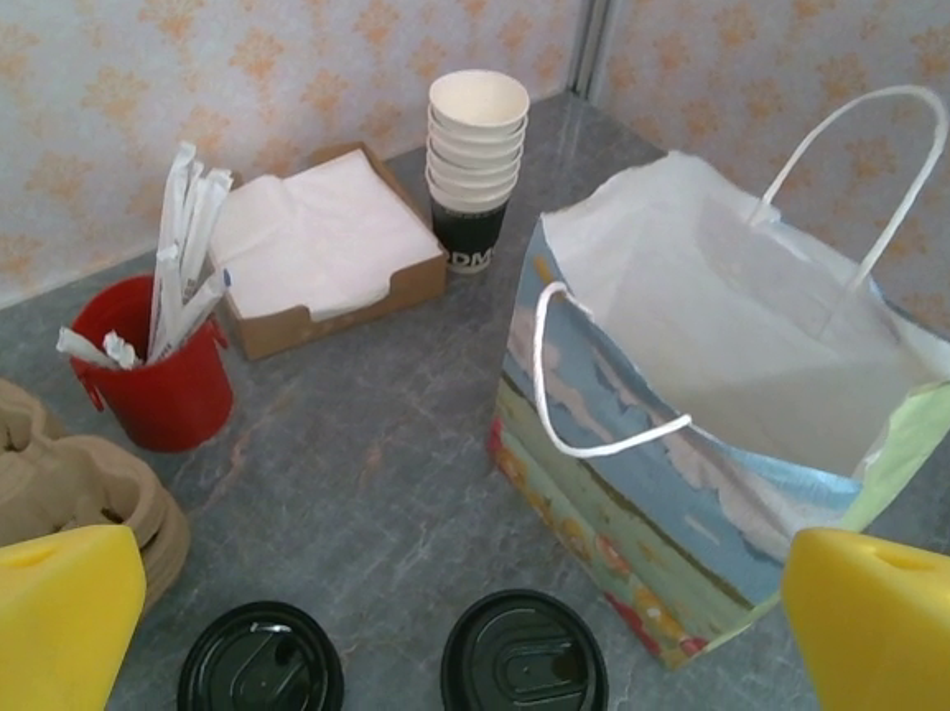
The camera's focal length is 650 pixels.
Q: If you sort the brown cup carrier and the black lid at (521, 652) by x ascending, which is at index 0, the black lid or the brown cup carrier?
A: The brown cup carrier
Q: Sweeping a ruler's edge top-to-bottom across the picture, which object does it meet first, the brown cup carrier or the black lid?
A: The brown cup carrier
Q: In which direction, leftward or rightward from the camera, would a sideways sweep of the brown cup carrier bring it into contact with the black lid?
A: Rightward
